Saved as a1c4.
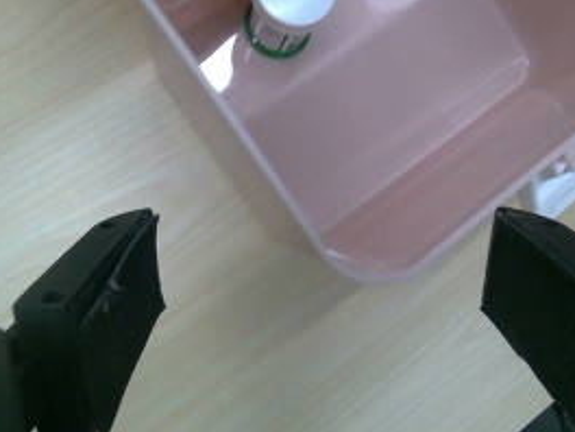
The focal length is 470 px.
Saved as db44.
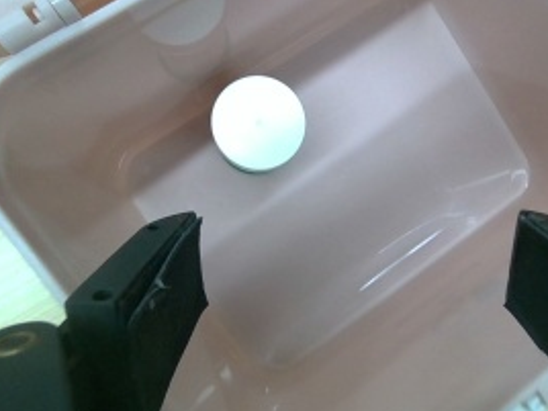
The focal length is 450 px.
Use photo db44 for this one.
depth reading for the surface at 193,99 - 24.2 cm
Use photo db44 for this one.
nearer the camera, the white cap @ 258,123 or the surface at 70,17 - The surface at 70,17
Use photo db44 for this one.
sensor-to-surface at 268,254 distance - 24.6 cm
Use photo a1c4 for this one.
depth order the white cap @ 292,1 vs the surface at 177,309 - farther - The surface at 177,309
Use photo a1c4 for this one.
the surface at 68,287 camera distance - 6.8 cm
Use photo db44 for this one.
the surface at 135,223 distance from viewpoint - 23.4 cm
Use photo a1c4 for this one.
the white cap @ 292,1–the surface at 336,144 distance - 9.0 cm
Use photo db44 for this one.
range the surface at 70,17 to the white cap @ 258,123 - 8.8 cm
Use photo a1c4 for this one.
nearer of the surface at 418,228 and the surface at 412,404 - The surface at 418,228
